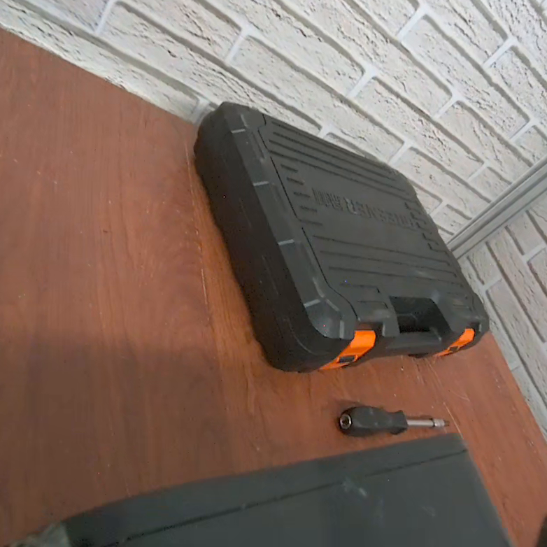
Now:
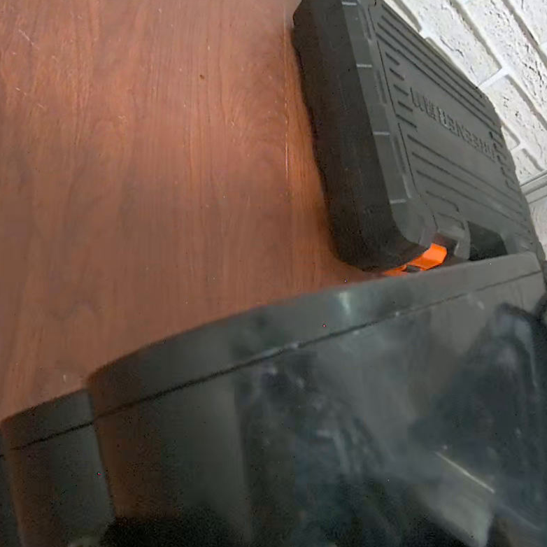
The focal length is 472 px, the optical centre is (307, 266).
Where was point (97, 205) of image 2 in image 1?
[0, 394]
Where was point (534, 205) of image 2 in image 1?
[468, 254]
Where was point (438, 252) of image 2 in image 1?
[365, 338]
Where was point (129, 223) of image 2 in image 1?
[36, 401]
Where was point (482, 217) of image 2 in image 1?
[408, 288]
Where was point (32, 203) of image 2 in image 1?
out of view
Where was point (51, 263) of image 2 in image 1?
out of view
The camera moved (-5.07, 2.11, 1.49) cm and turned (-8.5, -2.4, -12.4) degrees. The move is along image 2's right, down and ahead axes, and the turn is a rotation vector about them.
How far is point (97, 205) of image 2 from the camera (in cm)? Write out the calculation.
In image 1: (0, 394)
Lens distortion: small, but non-square pixels can throw off triangulation
Depth by eye ≈ 26.2 cm
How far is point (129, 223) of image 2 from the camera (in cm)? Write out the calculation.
In image 1: (36, 401)
Lens distortion: small, but non-square pixels can throw off triangulation
Depth by eye ≈ 27.3 cm
